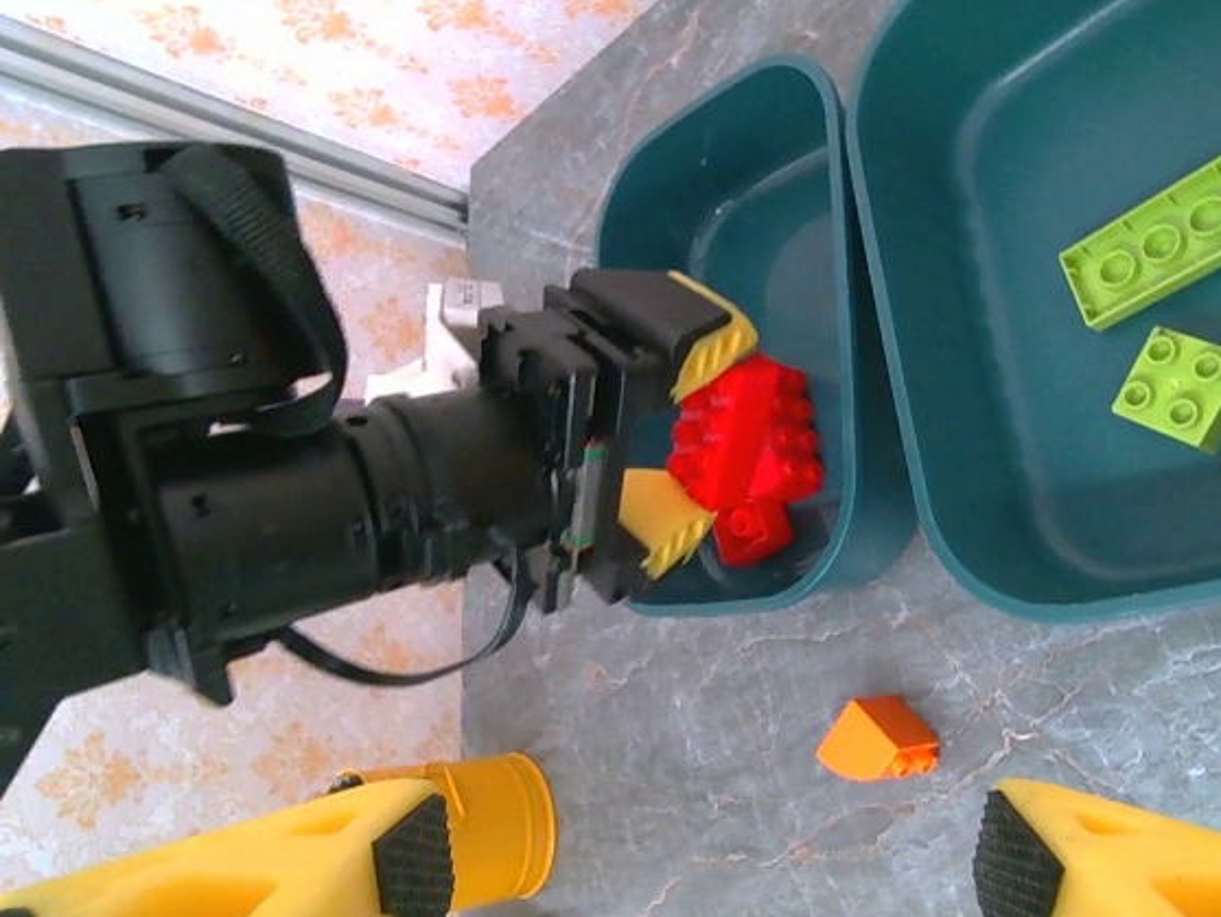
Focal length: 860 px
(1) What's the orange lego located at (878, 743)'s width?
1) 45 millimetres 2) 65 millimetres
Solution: 1)
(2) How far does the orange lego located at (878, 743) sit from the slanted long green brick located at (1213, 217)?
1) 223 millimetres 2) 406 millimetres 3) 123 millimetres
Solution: 1)
